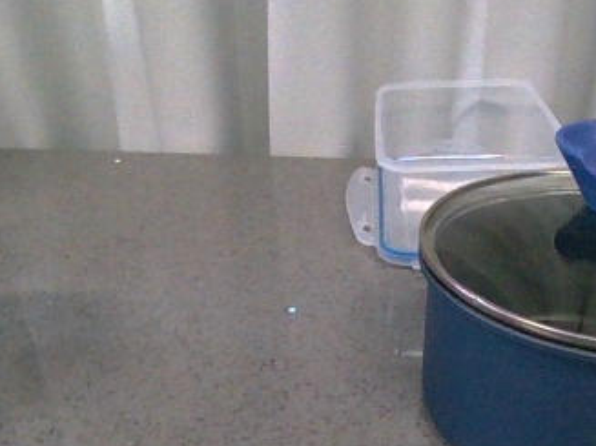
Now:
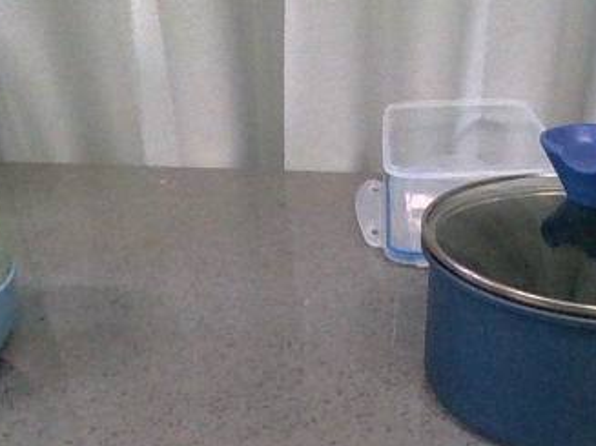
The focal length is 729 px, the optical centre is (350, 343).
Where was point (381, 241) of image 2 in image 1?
[374, 239]
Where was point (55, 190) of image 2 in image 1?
[22, 179]
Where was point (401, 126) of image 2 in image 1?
[395, 108]
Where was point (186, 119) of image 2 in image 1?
[164, 101]
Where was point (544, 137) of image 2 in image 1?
[560, 136]
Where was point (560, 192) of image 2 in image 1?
[574, 193]
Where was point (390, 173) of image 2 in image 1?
[384, 167]
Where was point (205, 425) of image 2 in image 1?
out of view
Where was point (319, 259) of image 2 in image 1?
[306, 259]
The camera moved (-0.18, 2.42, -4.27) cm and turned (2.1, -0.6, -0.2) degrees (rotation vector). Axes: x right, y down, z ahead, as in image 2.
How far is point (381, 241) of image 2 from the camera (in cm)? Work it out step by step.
Same point in image 1: (374, 239)
Lens distortion: small
Without the rotation = (374, 239) rotated by (-2.1, 0.6, 0.2) degrees = (382, 266)
Disparity in y = 266 - 241 = 25 px
Pixels from centre = 266 - 343 = -77 px
Depth = (focal length × move down - pixels from centre × move ahead) / disparity = (729 × 2.42 - (-77) × (-4.27)) / 25 = (1764.18 - 328.79) / 25 = 1435.39 / 25 = 57.4 cm
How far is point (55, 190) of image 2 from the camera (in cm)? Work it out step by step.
Same point in image 1: (22, 179)
Lens distortion: small
Without the rotation = (22, 179) rotated by (-2.1, 0.6, 0.2) degrees = (34, 206)
Disparity in x = 34 - 55 = -21 px
Pixels from centre = 34 - 350 = -316 px
Depth = (focal length × move right - pixels from centre × move ahead) / disparity = (729 × (-0.18) - (-316) × (-4.27)) / (-21) = (-131.22 - 1349.32) / (-21) = -1480.54 / (-21) = 70.5 cm
